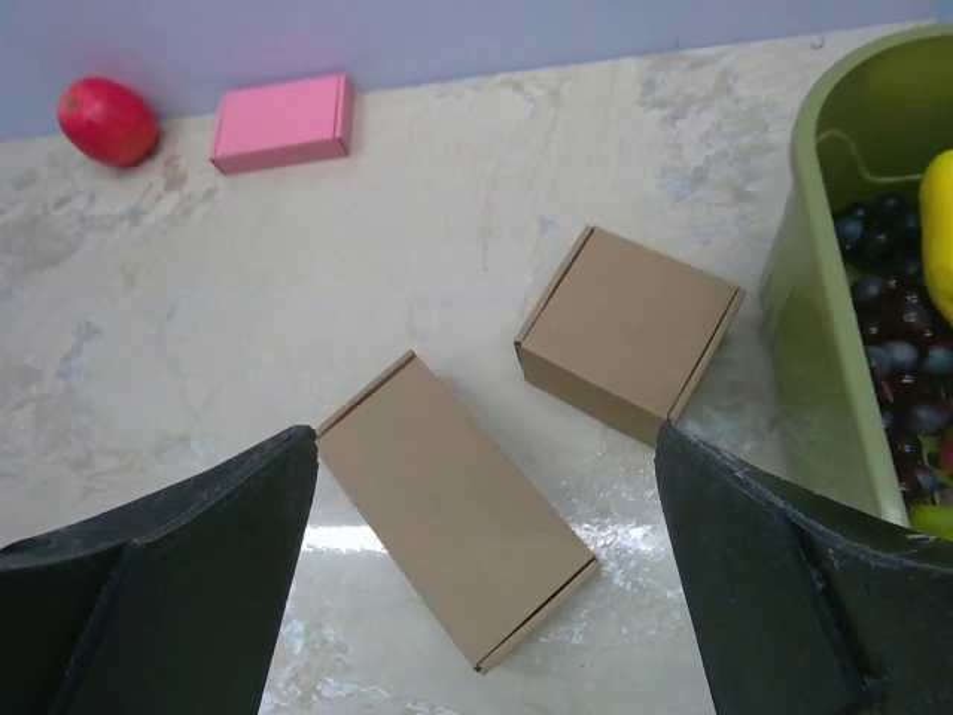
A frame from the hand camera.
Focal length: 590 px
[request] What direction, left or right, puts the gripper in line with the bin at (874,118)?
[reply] right
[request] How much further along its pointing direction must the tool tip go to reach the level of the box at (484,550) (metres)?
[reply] approximately 0.05 metres
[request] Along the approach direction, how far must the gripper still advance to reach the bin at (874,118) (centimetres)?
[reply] approximately 23 centimetres
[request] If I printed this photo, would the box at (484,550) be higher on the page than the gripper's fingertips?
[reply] no
